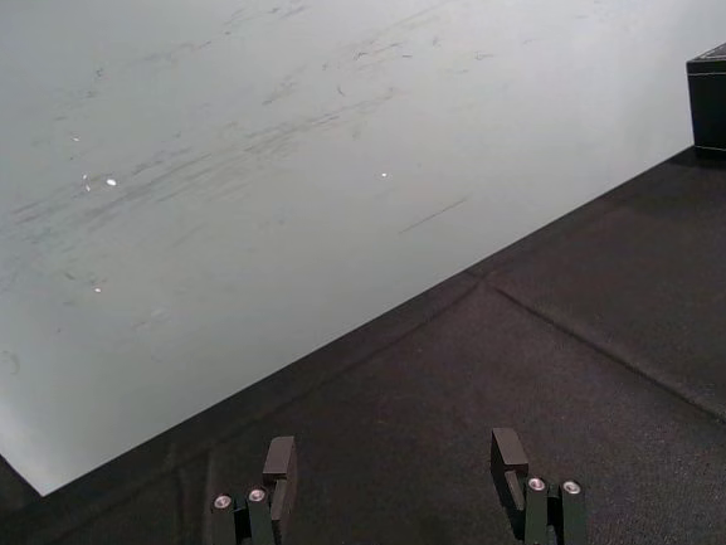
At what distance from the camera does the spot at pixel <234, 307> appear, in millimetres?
662 mm.
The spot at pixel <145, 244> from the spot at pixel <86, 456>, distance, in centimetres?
30.8 cm.
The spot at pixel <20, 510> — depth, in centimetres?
52.2 cm.
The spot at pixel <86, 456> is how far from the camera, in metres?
0.686 m.
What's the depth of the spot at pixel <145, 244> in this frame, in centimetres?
62.4 cm.
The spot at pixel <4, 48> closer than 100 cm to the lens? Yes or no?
Yes.
